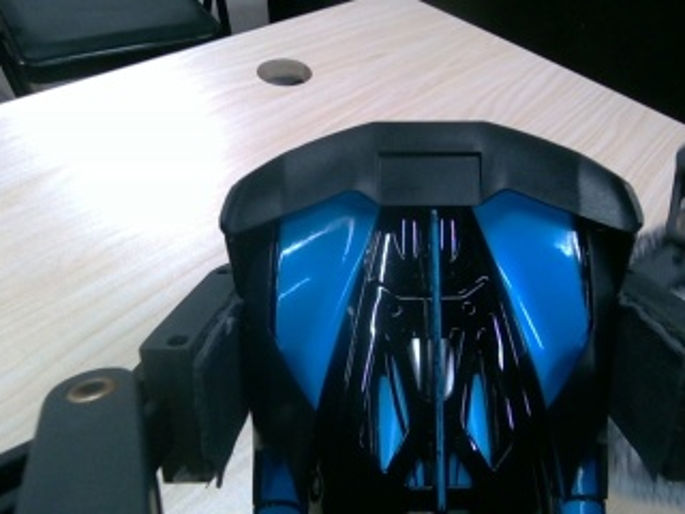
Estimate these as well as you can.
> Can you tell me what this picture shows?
A glossy blue and black item that looks like a toy car is between dark gripper fingers over a light wood-grain table.
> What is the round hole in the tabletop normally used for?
Passing cables through
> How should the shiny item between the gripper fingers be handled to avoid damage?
Gently, without squeezing too hard
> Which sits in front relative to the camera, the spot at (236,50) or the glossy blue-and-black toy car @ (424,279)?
the glossy blue-and-black toy car @ (424,279)
